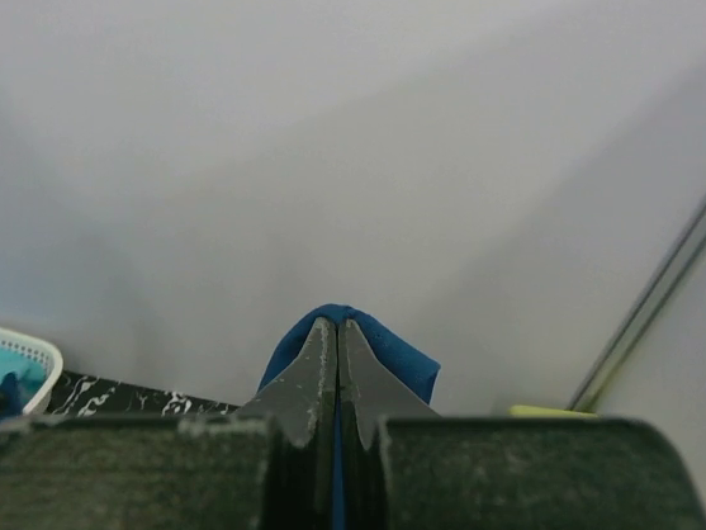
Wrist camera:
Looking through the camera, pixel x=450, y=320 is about 763 mm away.
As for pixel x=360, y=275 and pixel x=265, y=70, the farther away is pixel x=360, y=275.
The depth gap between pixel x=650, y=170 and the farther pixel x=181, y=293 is 130 mm.
